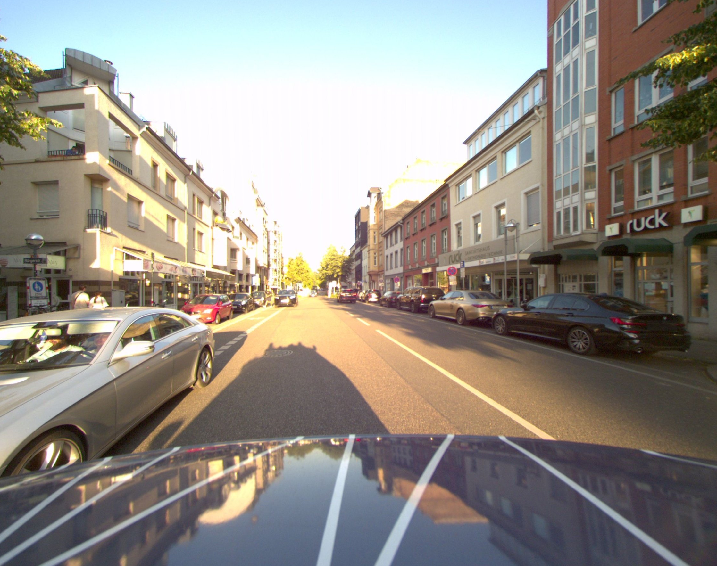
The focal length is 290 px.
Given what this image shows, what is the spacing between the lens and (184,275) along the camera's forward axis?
58.8 feet

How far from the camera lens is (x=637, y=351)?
19.0ft

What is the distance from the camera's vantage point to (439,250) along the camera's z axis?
983 inches

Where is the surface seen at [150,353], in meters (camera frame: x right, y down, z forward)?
(-2.45, 0.83, 3.36)

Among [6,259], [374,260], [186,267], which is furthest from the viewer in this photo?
[374,260]

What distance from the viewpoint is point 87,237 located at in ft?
41.1

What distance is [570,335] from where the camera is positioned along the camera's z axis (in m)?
7.04

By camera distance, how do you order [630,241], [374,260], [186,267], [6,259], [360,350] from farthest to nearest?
[374,260] → [186,267] → [6,259] → [630,241] → [360,350]

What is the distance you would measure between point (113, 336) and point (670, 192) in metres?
13.7

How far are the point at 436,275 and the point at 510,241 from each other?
38.0 ft

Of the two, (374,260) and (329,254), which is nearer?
(374,260)

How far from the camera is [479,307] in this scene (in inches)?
444

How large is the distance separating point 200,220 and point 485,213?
21814mm

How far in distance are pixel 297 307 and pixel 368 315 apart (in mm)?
9954

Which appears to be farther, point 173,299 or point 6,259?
point 173,299

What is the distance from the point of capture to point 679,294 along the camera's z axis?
864cm

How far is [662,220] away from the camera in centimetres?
897

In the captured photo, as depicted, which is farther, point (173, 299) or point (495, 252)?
point (173, 299)

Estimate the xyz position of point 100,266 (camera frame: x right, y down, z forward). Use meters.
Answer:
(-11.34, -0.70, 12.61)

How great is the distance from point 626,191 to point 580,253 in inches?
91.8

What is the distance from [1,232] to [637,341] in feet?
76.0

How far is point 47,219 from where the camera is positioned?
13095mm

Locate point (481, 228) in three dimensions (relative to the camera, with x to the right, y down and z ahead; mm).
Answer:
(7836, -3426, 18809)
